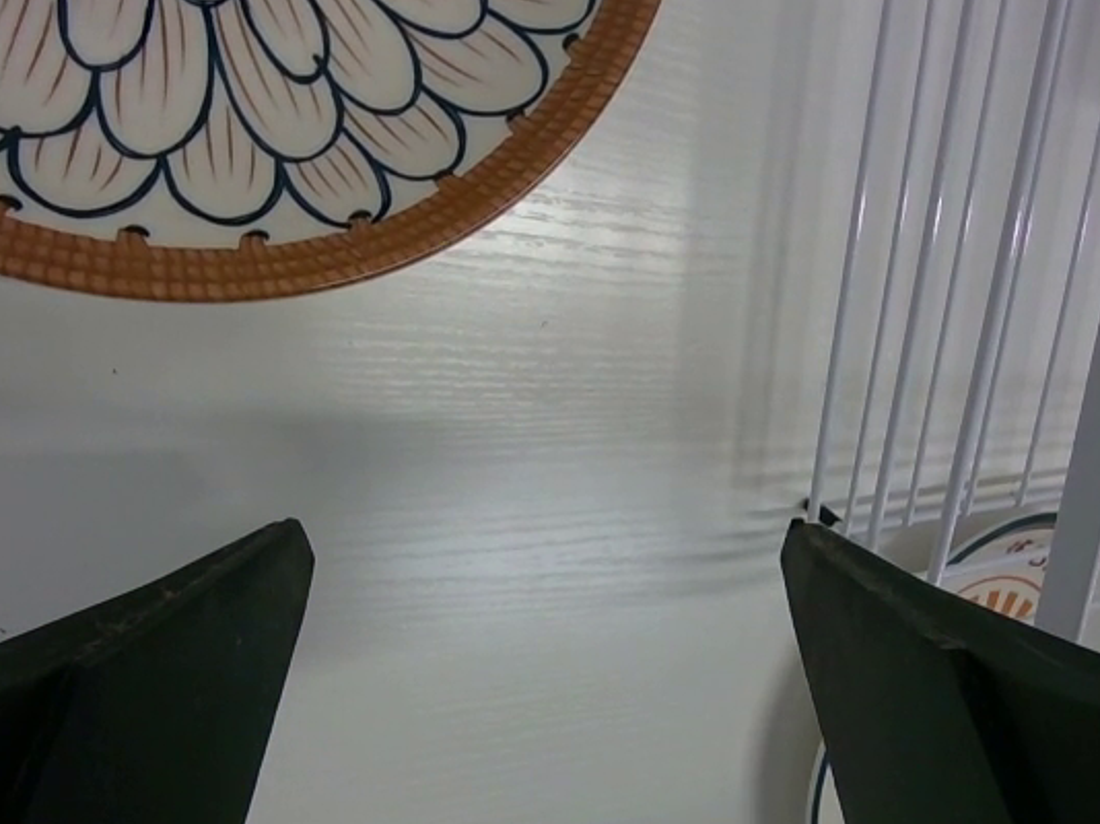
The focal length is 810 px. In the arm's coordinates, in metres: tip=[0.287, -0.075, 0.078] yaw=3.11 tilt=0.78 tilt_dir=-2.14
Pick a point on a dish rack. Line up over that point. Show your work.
Dish rack: at (1035, 303)
Spot straight below the gripper: (420, 454)
Error right in the image ≈ 0.248 m
Error up in the image ≈ 0.032 m
Image right, in the arm's axes = (cos(yaw), sin(yaw)) = (cos(3.11), sin(3.11)) = (-1.000, 0.032)
Image up, in the arm's axes = (-sin(yaw), cos(yaw)) = (-0.032, -1.000)
Move = error right × image right + error up × image up = 0.248 × (-1.000, 0.032) + 0.032 × (-0.032, -1.000) = (-0.249, -0.024) m
New position = tip + move = (0.287, -0.075) + (-0.249, -0.024) = (0.038, -0.099) m
Length of the move = √((-0.249)² + (-0.024)²) = 0.250 m
Already lined up (within 0.02 m)? 0.250 ≥ 0.02, so no
